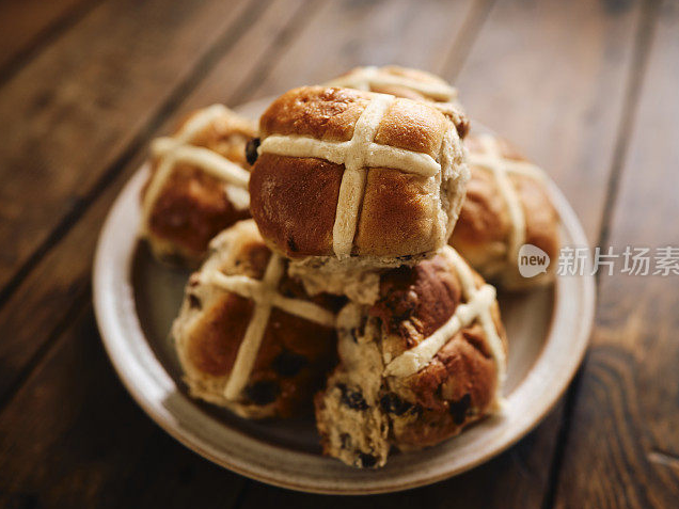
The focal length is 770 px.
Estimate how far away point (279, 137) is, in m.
0.300
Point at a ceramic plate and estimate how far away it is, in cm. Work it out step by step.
Location: (294, 443)
Opposite edges: (106, 345), (563, 392)
Span in pixels = sqrt((563 - 106)^2 + (392 - 345)^2) = 459 px
Actual span: about 20.5 cm
Depth = focal length * actual span / span in pixels = 770 * 20.5 / 459 = 34.4 cm
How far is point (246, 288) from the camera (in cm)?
32.6
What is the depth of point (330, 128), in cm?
29.2
